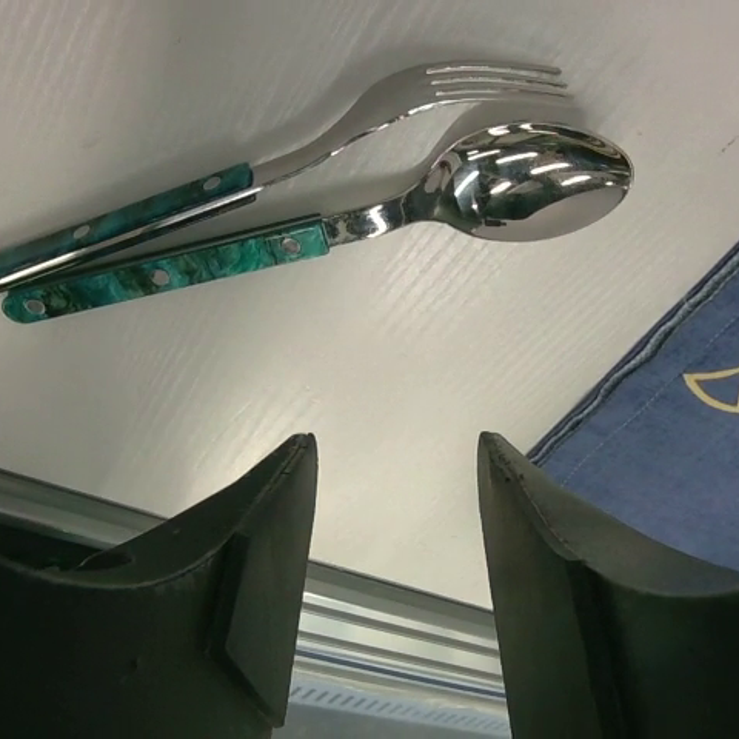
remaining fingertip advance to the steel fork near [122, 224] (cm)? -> About 7.3cm.
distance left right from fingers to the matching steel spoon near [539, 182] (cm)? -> Right by 4.4cm.
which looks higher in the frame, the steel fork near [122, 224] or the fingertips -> The steel fork near [122, 224].
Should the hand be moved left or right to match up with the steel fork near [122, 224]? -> Left.
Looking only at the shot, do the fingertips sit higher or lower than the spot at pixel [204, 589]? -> Higher.
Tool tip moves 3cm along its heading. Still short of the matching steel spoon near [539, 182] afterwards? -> Yes.
